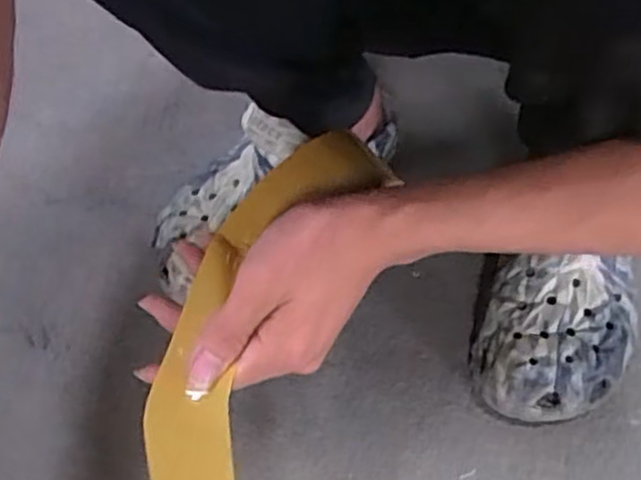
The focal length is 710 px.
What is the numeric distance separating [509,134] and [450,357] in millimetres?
263

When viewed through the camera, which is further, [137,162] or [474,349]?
[137,162]

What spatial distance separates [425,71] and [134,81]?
28.7 cm

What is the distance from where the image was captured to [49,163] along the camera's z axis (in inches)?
25.10

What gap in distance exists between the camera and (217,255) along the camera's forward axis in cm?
39.7

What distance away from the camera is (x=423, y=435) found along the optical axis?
49.2 cm

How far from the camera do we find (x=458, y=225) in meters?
0.342

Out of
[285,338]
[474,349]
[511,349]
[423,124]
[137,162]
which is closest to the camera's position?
[285,338]

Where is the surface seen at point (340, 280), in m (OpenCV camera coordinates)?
(0.010, 0.020, 0.349)

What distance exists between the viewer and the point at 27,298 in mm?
558

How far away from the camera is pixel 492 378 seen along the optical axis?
483 millimetres

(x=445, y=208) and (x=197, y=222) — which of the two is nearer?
(x=445, y=208)

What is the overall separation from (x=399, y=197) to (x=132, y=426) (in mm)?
272

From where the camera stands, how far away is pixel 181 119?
0.667 meters

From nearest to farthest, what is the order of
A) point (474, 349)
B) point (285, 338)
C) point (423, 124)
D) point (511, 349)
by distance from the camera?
point (285, 338), point (511, 349), point (474, 349), point (423, 124)

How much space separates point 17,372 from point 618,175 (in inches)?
16.82

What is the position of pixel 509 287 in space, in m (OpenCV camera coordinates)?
(0.135, 0.034, 0.504)

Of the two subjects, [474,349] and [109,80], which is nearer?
[474,349]

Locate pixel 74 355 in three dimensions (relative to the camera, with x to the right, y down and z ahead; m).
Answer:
(-0.186, 0.087, 0.533)

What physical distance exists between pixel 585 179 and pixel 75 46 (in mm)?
565

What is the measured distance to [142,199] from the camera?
24.38 inches

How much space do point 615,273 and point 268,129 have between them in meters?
0.271

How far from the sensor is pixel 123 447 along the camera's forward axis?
1.601ft
